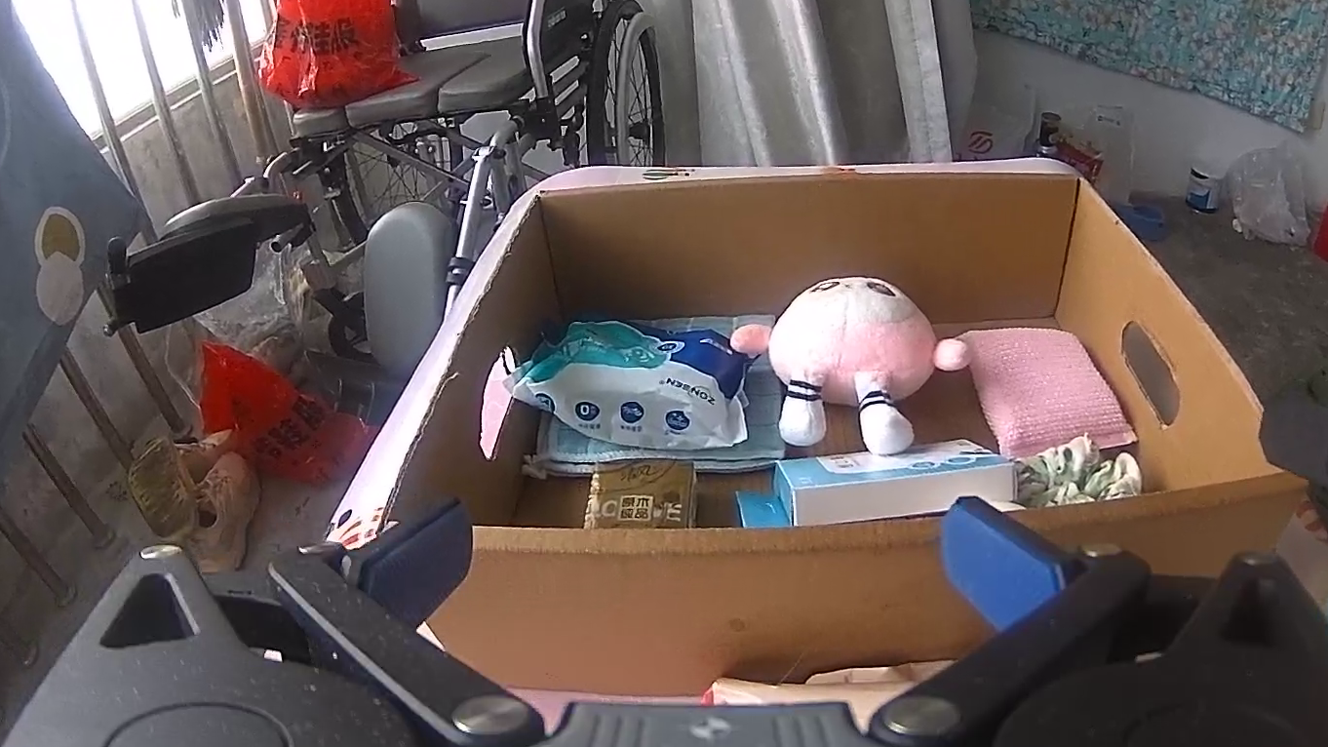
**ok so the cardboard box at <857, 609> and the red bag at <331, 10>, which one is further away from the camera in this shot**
red bag

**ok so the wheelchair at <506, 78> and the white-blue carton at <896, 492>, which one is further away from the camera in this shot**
wheelchair

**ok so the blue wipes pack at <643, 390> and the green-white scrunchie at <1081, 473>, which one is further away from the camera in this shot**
blue wipes pack

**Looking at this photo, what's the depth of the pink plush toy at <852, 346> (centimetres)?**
40.8

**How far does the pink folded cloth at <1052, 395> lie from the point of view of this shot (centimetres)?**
40.2

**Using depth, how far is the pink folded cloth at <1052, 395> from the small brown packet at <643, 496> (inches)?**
9.8

